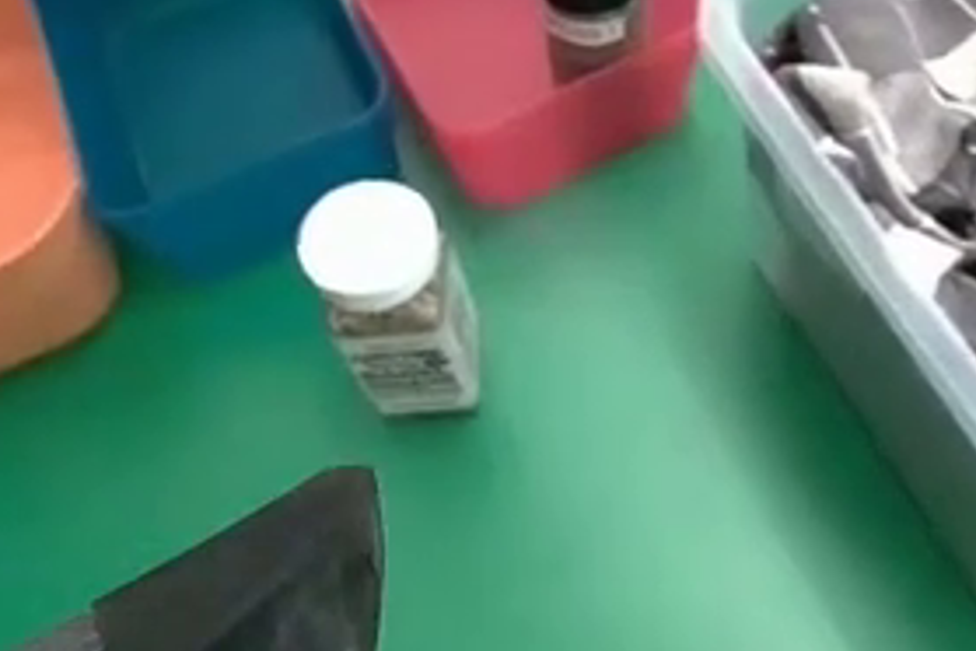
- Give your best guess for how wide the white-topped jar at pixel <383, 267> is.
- 4.8 centimeters.
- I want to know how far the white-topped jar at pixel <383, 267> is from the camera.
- 37.4 centimeters.
